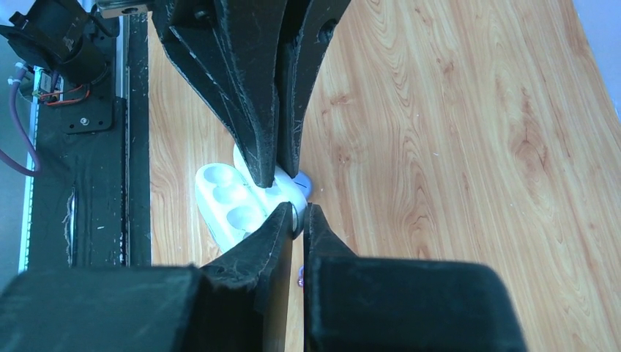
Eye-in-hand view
Give me the range from the camera to the surface at column 172, row 287. Use millimeters.
Looks like 33mm.

Tell me the distance from the camera to the surface at column 500, row 267. Use millimeters.
Close to 421mm.

Along the viewing direction, how far away is the surface at column 324, row 198? Use millimeters.
About 438mm.

Which is the more distant of the surface at column 452, row 226 and the surface at column 360, row 13?
The farther one is the surface at column 360, row 13.

How far away does the surface at column 600, row 326 sit from the point where this was shot? Use millimeters.
It's about 407mm away.

From where this photo was taken, how far away is the surface at column 351, row 155? Use millimeters.
About 454mm.

If you measured straight from the surface at column 500, row 267 to the surface at column 324, row 198 with a ruler, what would you get? Use millimeters.
About 256mm apart.

